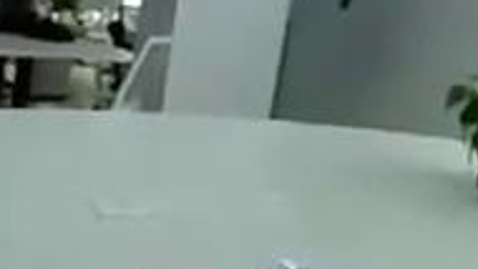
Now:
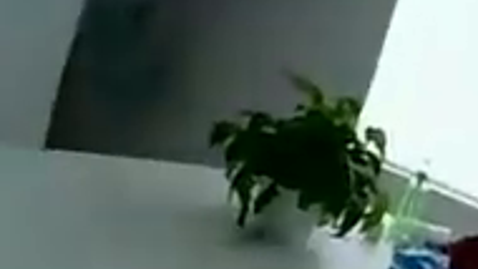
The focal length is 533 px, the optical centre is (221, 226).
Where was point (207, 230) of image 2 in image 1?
[448, 191]
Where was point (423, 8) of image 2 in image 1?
out of view
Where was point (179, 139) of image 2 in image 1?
[400, 116]
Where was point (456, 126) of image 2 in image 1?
out of view
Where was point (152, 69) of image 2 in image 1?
[366, 48]
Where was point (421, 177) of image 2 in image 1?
out of view
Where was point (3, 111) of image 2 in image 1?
[225, 96]
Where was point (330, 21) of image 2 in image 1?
out of view
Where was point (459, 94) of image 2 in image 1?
out of view
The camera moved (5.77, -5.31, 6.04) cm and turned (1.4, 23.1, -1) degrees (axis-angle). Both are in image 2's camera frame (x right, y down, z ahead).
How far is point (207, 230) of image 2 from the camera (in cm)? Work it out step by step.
Match in image 1: (448, 191)
Lens distortion: too large to triangulate
Depth by eye ~ 107.9 cm
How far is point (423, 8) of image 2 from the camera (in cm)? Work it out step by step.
Match in image 1: out of view, so can't triangulate
Depth by eye ~ 238.5 cm
